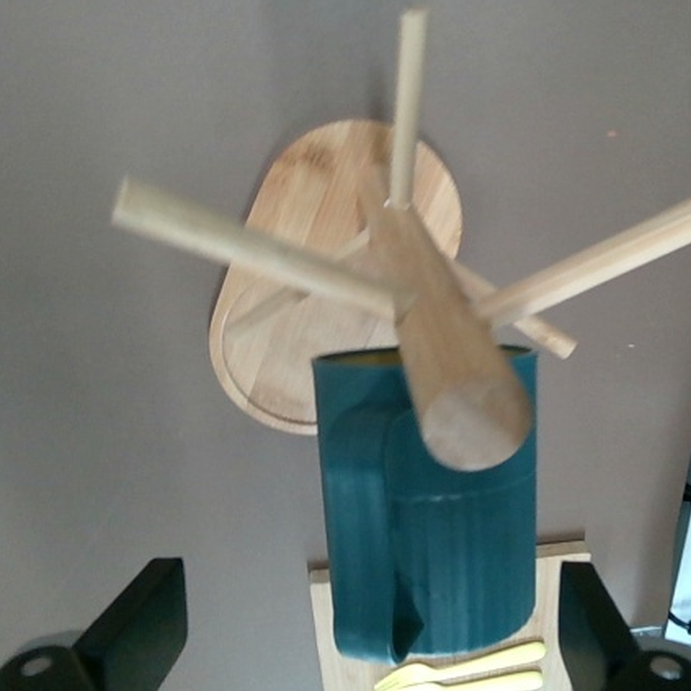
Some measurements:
Q1. Looking at the image, how far left or right of the fingertips is the cup?
A1. Right: 1.5 cm

Q2. how far forward along the gripper's axis is the cup relative to the finger tips
A2. 1.0 cm

Q3. Up or down, going by the wrist camera, to point the end effector at the cup?
A. up B. down
A3. A

